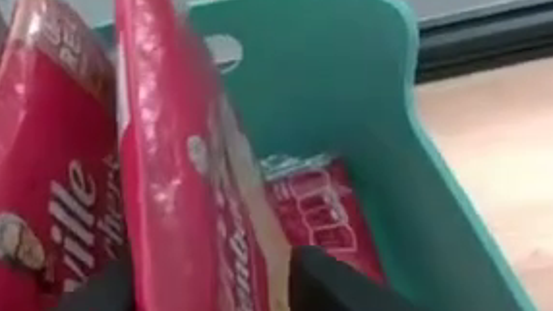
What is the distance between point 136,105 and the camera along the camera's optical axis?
0.309ft

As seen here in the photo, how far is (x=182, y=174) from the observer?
8.9cm

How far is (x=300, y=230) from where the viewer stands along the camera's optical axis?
208 millimetres

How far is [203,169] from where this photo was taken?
3.62 inches

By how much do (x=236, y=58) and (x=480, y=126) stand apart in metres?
0.116

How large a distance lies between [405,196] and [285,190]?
1.57 inches

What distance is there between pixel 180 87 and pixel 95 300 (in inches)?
1.42

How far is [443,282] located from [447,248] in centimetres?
1.0

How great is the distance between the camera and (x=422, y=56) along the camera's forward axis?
0.974 ft

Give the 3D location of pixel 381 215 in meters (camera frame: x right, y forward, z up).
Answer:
(0.033, 0.214, -0.020)

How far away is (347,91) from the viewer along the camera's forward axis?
225mm

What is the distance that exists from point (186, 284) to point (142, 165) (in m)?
0.019

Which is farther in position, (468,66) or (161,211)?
(468,66)

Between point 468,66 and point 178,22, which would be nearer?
point 178,22

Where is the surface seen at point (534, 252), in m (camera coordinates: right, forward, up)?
(0.087, 0.235, -0.034)

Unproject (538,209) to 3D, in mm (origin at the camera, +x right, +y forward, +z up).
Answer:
(93, 249, -20)

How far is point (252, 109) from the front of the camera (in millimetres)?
229

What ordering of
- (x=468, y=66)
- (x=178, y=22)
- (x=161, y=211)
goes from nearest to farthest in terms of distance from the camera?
(x=161, y=211)
(x=178, y=22)
(x=468, y=66)

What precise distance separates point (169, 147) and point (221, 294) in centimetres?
2.2

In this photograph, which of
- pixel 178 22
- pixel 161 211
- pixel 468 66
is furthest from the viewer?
pixel 468 66

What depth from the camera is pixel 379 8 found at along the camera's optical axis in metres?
0.210

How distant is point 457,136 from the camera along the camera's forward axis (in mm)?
276
